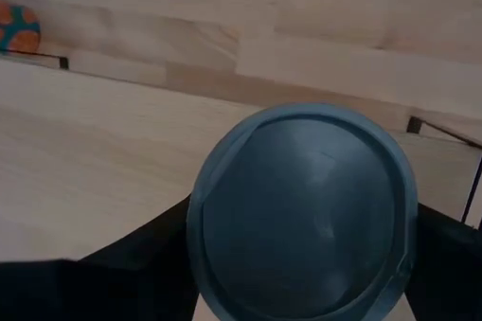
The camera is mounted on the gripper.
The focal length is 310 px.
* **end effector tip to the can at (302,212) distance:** 20 millimeters
